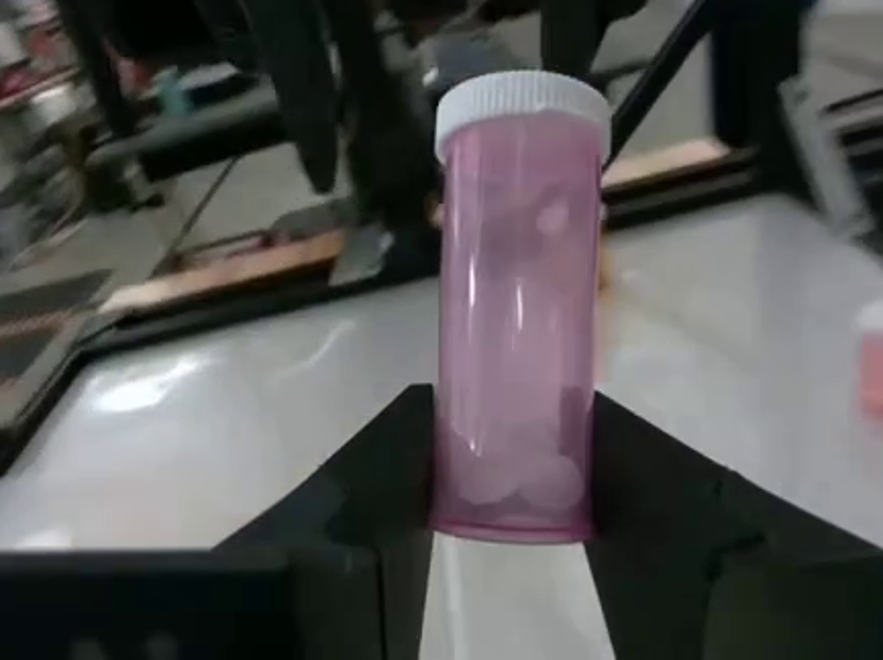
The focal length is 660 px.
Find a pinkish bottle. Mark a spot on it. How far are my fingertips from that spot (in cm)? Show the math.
Where the fingertips would meet: pixel (505, 415), depth: about 11.0 cm
Pinkish bottle: pixel (523, 141), depth: about 9.2 cm
Ahead = object depth - fingertip depth = 9.2 - 11.0 = -1.8 cm
Right of the fingertips: about 0.1 cm
Down from the fingertips: about -4.1 cm
Straight-line distance = sqrt(ahead^2 + right^2 + down^2) = sqrt((-1.8)^2 + 0.1^2 + (-4.1)^2) = 4.5 cm
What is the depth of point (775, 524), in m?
0.062
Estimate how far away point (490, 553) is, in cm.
37.4
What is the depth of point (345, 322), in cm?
63.5
